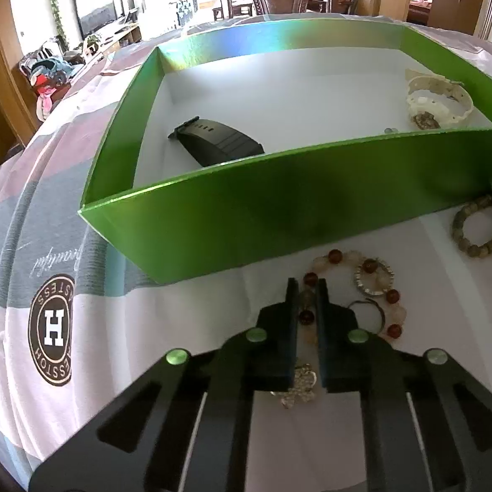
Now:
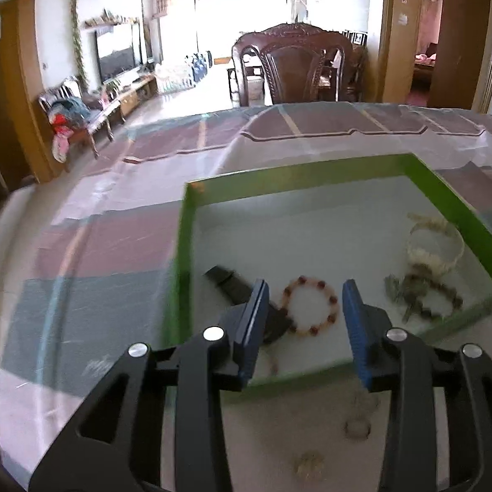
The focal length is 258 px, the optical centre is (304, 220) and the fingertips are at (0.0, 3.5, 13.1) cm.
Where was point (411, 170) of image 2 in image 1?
[406, 44]
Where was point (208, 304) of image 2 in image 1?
[170, 169]
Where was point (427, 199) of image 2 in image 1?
[426, 68]
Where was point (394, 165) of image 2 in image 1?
[389, 36]
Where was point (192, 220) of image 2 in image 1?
[159, 83]
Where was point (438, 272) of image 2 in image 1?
[446, 123]
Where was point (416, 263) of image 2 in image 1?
[419, 112]
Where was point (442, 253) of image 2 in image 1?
[448, 108]
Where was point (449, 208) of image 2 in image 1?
[453, 70]
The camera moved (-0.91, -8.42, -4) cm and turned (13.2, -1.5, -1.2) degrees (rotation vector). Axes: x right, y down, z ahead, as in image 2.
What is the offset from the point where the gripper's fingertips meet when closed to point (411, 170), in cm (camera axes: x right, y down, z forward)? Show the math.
Same point in image 1: (406, 44)
Lens distortion: too large to triangulate
Estimated depth ≈ 31.4 cm
Right of the camera ≈ 14.0 cm
Down from the camera ≈ -6.6 cm
Offset = (right, down, depth) - fingertips = (14.0, -6.6, 31.4) - (0.0, 3.5, 13.1) = (14.0, -10.1, 18.3) cm
Between the fingers? no
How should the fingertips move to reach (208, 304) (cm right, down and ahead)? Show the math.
Same point in image 1: (170, 169)
Lens distortion: too large to triangulate
Estimated depth ≈ 22.4 cm
Right of the camera ≈ -9.1 cm
Down from the camera ≈ 8.0 cm
Offset = (right, down, depth) - fingertips = (-9.1, 8.0, 22.4) - (0.0, 3.5, 13.1) = (-9.1, 4.5, 9.3) cm
Between the fingers? no
